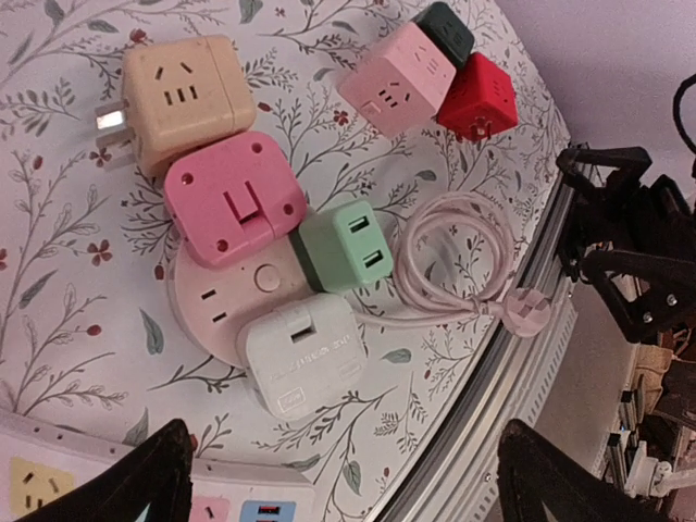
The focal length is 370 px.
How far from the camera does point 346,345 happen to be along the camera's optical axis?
199mm

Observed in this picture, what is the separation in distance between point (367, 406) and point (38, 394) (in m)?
0.216

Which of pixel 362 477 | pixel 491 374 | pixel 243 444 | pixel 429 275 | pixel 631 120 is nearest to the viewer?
pixel 243 444

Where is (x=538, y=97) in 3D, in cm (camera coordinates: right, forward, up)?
(30.4, 49.1, 24.8)

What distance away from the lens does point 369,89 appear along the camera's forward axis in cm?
25.5

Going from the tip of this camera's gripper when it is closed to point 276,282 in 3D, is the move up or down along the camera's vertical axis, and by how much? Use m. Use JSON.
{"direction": "up", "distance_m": 0.039}

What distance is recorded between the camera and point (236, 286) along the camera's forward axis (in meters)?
0.180

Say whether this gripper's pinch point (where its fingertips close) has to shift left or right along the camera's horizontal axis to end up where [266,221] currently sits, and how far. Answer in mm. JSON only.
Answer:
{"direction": "left", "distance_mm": 38}

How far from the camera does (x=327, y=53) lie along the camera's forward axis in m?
0.270

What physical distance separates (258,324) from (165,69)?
0.131 metres

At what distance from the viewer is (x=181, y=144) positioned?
154 mm

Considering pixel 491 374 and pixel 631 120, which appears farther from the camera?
pixel 631 120

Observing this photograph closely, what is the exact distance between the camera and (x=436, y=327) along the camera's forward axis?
0.302 meters

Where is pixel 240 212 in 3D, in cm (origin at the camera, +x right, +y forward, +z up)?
(-4.9, 17.2, 2.1)

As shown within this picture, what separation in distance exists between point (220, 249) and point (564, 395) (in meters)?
0.504

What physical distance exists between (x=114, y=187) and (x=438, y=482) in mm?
344

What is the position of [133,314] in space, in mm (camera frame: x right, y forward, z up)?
(-115, 178, -32)

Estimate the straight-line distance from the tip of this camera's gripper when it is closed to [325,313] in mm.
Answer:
105

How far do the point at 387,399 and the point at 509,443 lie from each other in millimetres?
187

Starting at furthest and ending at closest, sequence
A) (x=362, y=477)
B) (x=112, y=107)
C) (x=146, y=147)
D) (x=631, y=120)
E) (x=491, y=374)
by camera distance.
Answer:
1. (x=631, y=120)
2. (x=491, y=374)
3. (x=362, y=477)
4. (x=112, y=107)
5. (x=146, y=147)

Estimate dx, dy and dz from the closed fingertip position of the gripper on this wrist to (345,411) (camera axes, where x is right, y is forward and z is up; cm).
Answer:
(0.0, 15.3, -5.7)

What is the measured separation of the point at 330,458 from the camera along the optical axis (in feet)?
0.767

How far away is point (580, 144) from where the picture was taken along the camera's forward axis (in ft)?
1.968

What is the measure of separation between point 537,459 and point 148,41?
0.928 ft

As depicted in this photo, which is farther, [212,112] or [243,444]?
[243,444]

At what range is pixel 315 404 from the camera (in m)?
0.184
